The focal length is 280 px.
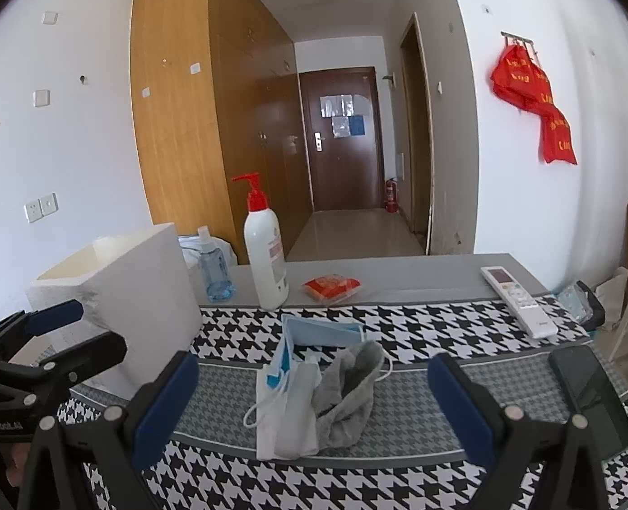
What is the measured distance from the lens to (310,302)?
1.374 feet

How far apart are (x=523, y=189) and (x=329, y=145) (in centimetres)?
290.4

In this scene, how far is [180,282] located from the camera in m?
0.335

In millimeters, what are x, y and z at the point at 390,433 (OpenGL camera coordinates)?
(68, -155, -199)

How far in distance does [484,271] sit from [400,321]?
19.4cm

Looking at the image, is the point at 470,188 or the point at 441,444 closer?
the point at 441,444

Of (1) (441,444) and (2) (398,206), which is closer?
(1) (441,444)

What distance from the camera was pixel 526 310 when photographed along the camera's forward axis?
0.951 ft

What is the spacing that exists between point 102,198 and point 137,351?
1.345m

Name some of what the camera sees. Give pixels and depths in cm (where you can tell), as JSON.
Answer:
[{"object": "blue mask", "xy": [323, 331], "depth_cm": 30.4}, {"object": "phone", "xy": [592, 396]}, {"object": "remote", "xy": [520, 301], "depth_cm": 30.9}, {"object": "bottle", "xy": [265, 261], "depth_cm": 37.8}, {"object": "patterned tabletop", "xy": [312, 509], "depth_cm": 14.0}, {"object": "grey sock", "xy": [351, 396], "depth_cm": 19.2}]

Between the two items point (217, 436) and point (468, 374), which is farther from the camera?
point (468, 374)

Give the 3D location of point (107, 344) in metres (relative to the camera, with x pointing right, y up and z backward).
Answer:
(-0.108, -0.044, -0.109)

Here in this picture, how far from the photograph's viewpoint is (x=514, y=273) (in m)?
0.421

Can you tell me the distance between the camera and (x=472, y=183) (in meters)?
1.184

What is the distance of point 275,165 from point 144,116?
120.2cm

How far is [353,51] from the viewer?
9.830 feet

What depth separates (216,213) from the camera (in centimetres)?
147.7

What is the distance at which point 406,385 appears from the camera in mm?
248
